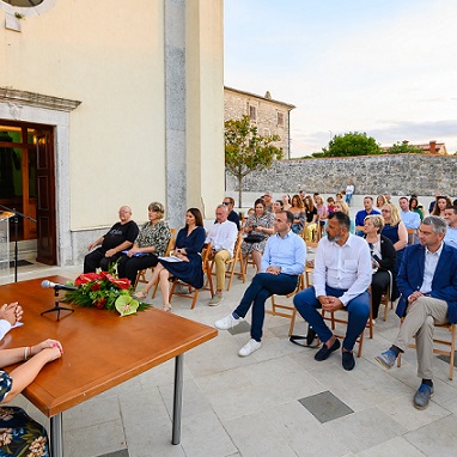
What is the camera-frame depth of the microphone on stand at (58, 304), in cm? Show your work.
Edge pixels: (58, 282), (58, 319)
Physical size across the line of sight ≈ 26.7 cm
Apparent size = 319 - 282 = 37 px
Focal length ≈ 370 px
Depth = focal length × physical size / apparent size = 370 × 26.7 / 37 = 267.0 cm
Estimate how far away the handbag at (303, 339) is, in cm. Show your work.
Edge pixels: (288, 339), (317, 339)
Physical size across the line of sight ≈ 29.0 cm
Apparent size = 317 - 288 = 29 px
Depth = focal length × physical size / apparent size = 370 × 29.0 / 29 = 370.0 cm
